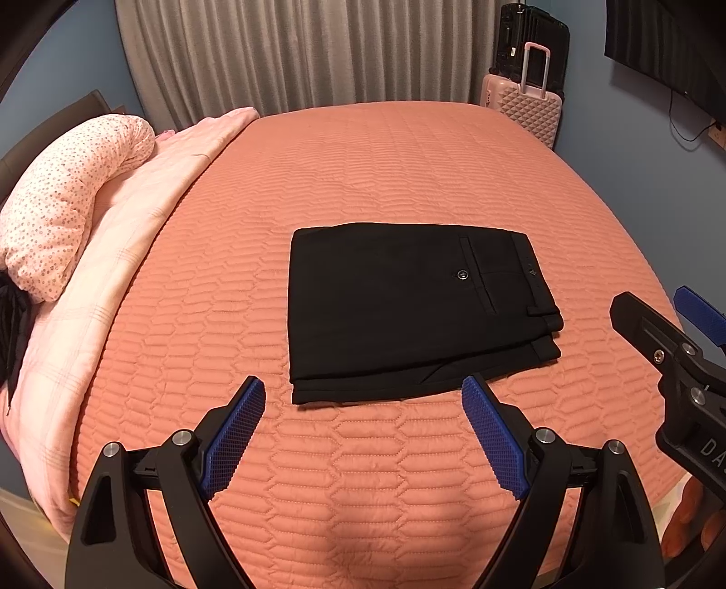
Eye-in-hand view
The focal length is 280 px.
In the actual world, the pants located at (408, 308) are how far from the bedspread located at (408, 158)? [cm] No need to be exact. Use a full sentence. The distance separating the pants located at (408, 308) and the bedspread located at (408, 158) is roughly 41 cm.
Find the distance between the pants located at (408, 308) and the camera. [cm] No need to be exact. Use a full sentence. The estimated depth of the pants located at (408, 308) from the camera is 32 cm.
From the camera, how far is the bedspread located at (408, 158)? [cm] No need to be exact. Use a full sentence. Along the camera's viewing axis, the bedspread located at (408, 158) is 56 cm out.
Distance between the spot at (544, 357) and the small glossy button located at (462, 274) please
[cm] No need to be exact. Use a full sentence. As the crow flies, the spot at (544, 357) to the small glossy button located at (462, 274) is 15 cm.
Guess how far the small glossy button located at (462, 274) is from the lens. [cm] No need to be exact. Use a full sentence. Measured from the camera, the small glossy button located at (462, 274) is 35 cm away.
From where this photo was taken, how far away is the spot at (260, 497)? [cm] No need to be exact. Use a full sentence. The picture puts the spot at (260, 497) at a depth of 20 cm.
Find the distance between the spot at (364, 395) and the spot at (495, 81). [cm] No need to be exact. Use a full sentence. A string stretched from the spot at (364, 395) to the spot at (495, 81) would measure 142 cm.
